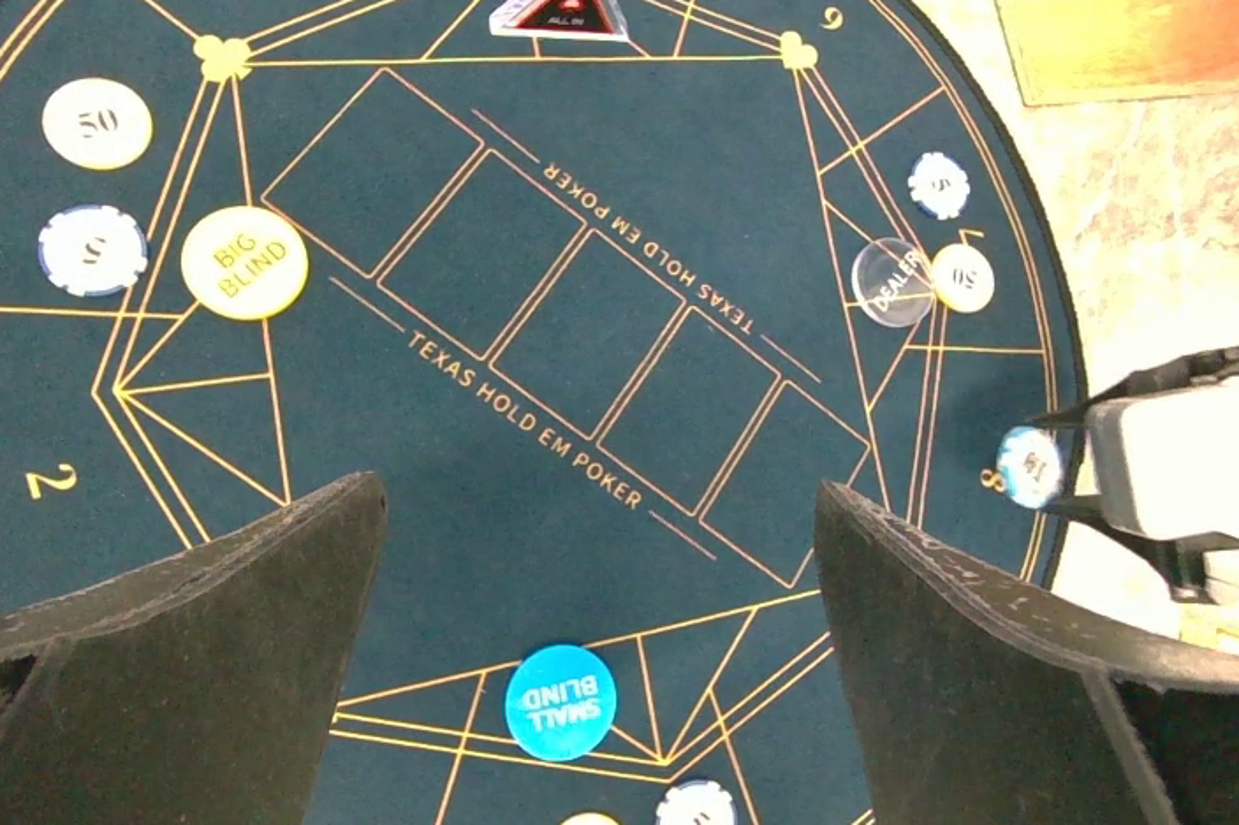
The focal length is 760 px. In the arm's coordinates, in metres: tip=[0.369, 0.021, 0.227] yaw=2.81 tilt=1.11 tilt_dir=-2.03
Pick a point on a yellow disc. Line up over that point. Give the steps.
Yellow disc: pixel (247, 262)
Going straight down, the gripper lands at: (501, 533)
Gap right in the picture ≈ -0.117 m
Gap up in the picture ≈ 0.114 m
Picture right, in the arm's axes = (cos(yaw), sin(yaw)) = (cos(2.81), sin(2.81)) = (-0.946, 0.326)
Picture up, in the arm's axes = (-sin(yaw), cos(yaw)) = (-0.326, -0.946)
Move = gap right × picture right + gap up × picture up = -0.117 × (-0.946, 0.326) + 0.114 × (-0.326, -0.946) = (0.074, -0.146) m
New position = tip + move = (0.369, 0.021) + (0.074, -0.146) = (0.443, -0.125) m
Length of the move = √(0.074² + (-0.146)²) = 0.164 m
Already lined up (within 0.02 m)? 0.164 ≥ 0.02, so no
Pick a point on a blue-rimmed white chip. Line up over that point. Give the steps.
Blue-rimmed white chip: pixel (1030, 465)
Going straight down, the gripper lands at: (501, 533)
Gap right in the picture ≈ 0.254 m
Gap up in the picture ≈ 0.038 m
Picture right, in the arm's axes = (cos(yaw), sin(yaw)) = (cos(2.81), sin(2.81)) = (-0.946, 0.326)
Picture up, in the arm's axes = (-sin(yaw), cos(yaw)) = (-0.326, -0.946)
Move = gap right × picture right + gap up × picture up = 0.254 × (-0.946, 0.326) + 0.038 × (-0.326, -0.946) = (-0.253, 0.047) m
New position = tip + move = (0.369, 0.021) + (-0.253, 0.047) = (0.116, 0.068) m
Length of the move = √((-0.253)² + 0.047²) = 0.257 m
Already lined up (within 0.02 m)? 0.257 ≥ 0.02, so no
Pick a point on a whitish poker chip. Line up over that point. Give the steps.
Whitish poker chip: pixel (92, 240)
Going straight down, the gripper lands at: (501, 533)
Gap right in the picture ≈ -0.178 m
Gap up in the picture ≈ 0.118 m
Picture right, in the arm's axes = (cos(yaw), sin(yaw)) = (cos(2.81), sin(2.81)) = (-0.946, 0.326)
Picture up, in the arm's axes = (-sin(yaw), cos(yaw)) = (-0.326, -0.946)
Move = gap right × picture right + gap up × picture up = -0.178 × (-0.946, 0.326) + 0.118 × (-0.326, -0.946) = (0.130, -0.170) m
New position = tip + move = (0.369, 0.021) + (0.130, -0.170) = (0.499, -0.149) m
Length of the move = √(0.130² + (-0.170)²) = 0.214 m
Already lined up (within 0.02 m)? 0.214 ≥ 0.02, so no
